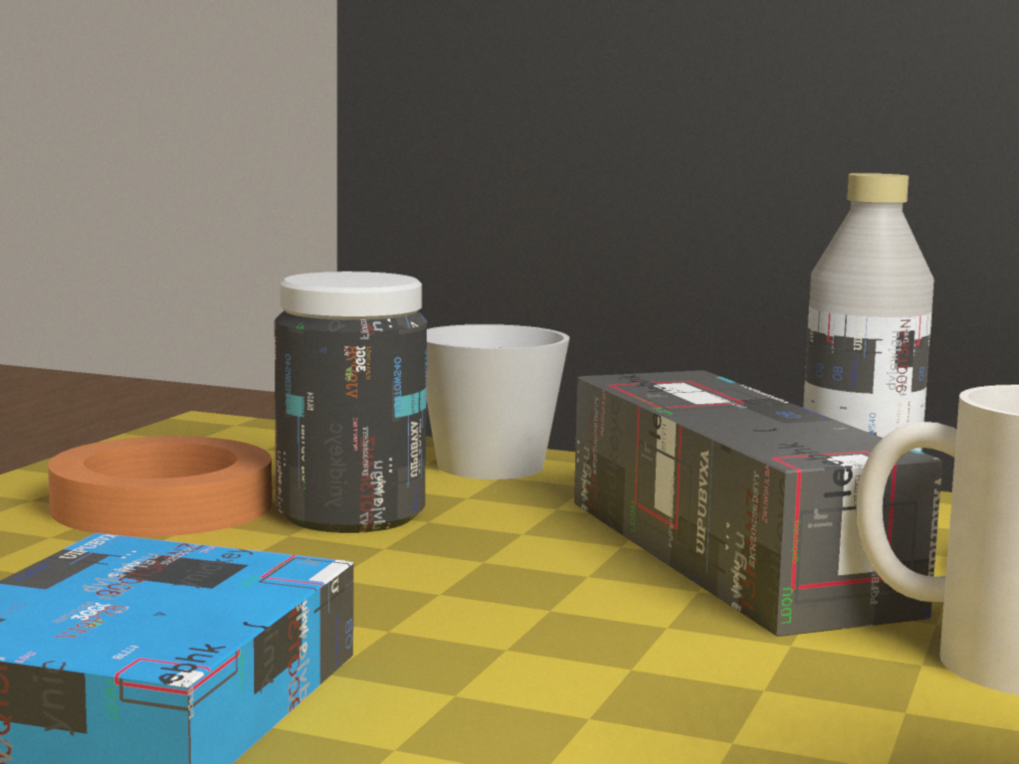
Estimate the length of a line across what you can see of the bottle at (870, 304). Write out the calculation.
True size: about 6.0 cm
Opposite edges: (810, 300), (930, 308)
Apparent size = sqrt((930 - 810)^2 + (308 - 300)^2) = 120 px
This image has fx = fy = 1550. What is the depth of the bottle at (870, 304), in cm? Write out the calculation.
Distance from the camera = focal length * true size / apparent size = 1550 * 6.0 / 120 = 77.5 cm
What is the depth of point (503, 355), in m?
0.828
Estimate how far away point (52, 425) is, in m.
5.233
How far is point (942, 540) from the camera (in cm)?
75.3
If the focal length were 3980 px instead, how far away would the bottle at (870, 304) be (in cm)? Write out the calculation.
Distance from the camera = focal length * true size / apparent size = 3980 * 6.0 / 120 = 199.0 cm
